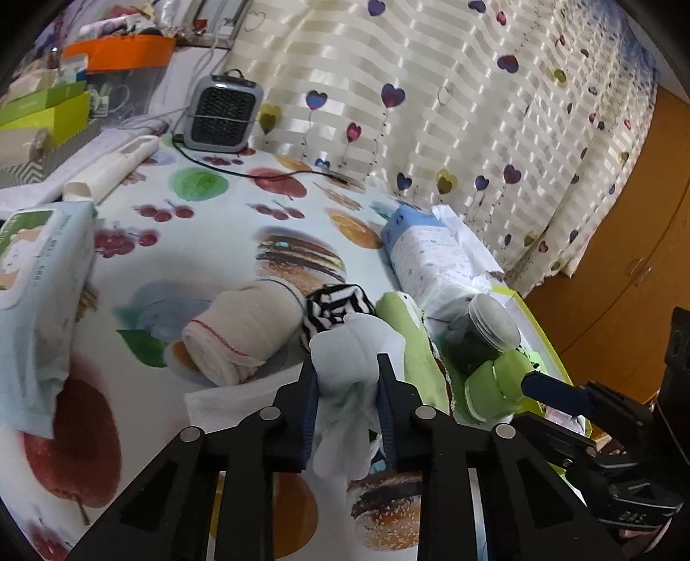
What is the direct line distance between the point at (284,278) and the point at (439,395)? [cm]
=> 15.9cm
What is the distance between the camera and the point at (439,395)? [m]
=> 0.160m
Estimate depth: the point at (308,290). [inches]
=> 9.2in
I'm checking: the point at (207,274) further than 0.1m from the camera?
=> yes
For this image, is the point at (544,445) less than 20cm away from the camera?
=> yes
